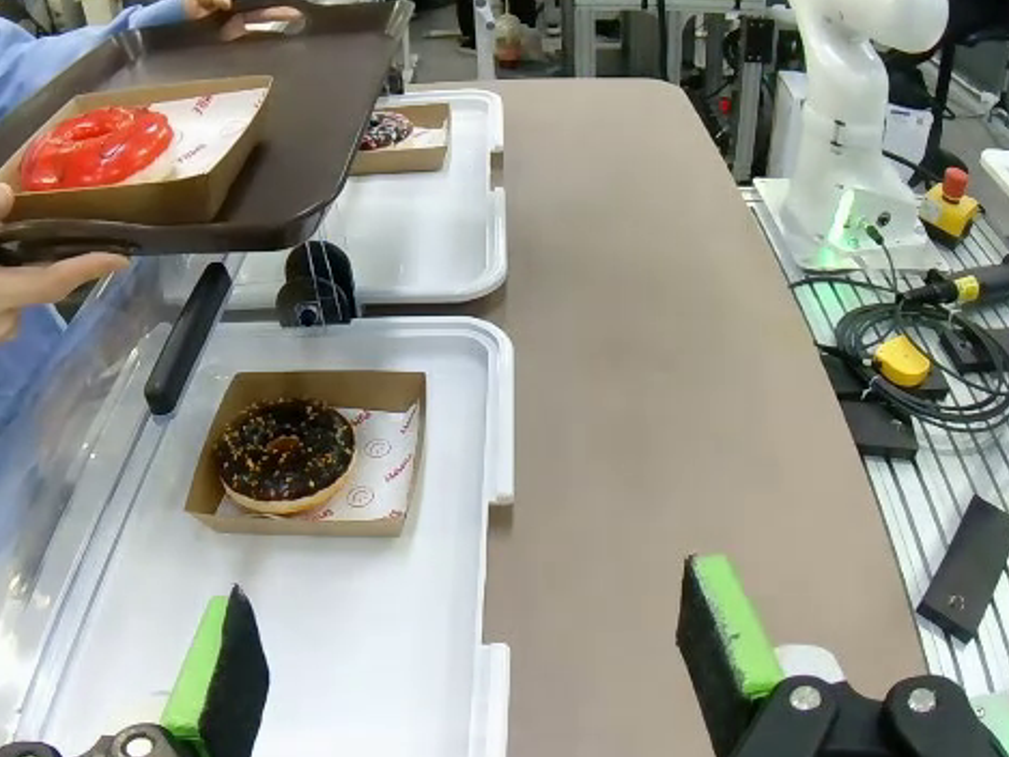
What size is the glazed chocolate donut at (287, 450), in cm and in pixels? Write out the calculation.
Physical span ≈ 9.0 cm
Opposite edges: (216, 456), (353, 456)
Apparent span = 353 - 216 = 137 px
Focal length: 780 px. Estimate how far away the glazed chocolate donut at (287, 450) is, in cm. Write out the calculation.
Depth = focal length * physical span / apparent span = 780 * 9.0 / 137 = 51.2 cm
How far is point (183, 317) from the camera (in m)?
0.338
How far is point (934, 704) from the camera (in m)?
0.081
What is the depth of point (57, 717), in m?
0.394
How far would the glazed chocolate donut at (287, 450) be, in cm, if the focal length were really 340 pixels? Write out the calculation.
Depth = focal length * physical span / apparent span = 340 * 9.0 / 137 = 22.3 cm
